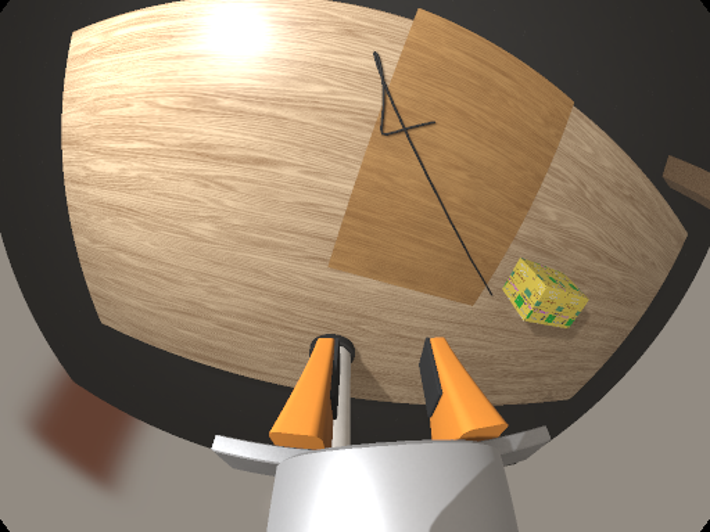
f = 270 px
How far is it from the point at column 386, row 262 over to the box near column 544, row 295?

25.9 cm

How far is the box near column 544, row 295 from where the picture was taken?

34.5 cm

Please tell me the depth of the point at column 351, row 128 as seen from the camera.

31.9 cm

Which of these is closer to the viewer: the point at column 390, row 305 or the point at column 372, row 389?

the point at column 390, row 305

